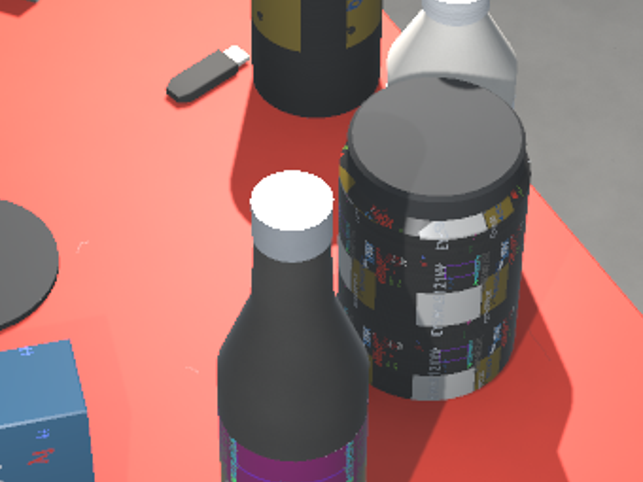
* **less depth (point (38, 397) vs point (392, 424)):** point (38, 397)
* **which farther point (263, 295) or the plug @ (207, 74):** the plug @ (207, 74)
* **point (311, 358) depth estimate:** 36.4 in
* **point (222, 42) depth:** 50.8 in
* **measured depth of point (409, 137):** 41.3 in
